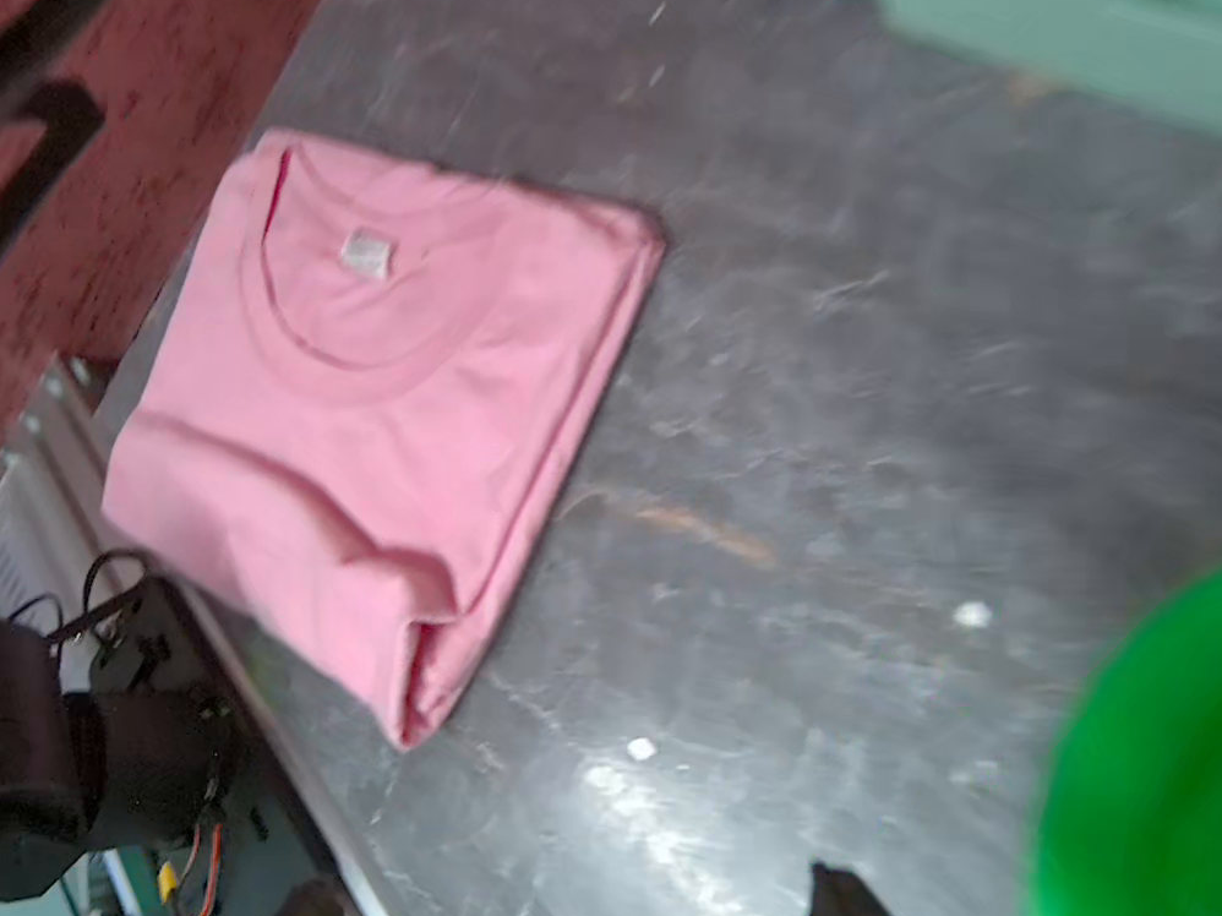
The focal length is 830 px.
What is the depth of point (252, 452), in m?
0.41
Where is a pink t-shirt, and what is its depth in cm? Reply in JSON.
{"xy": [402, 321], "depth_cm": 37.7}
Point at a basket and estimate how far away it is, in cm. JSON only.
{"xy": [1154, 780], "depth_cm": 14.5}
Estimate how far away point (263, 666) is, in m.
0.39
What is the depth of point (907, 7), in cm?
28.0
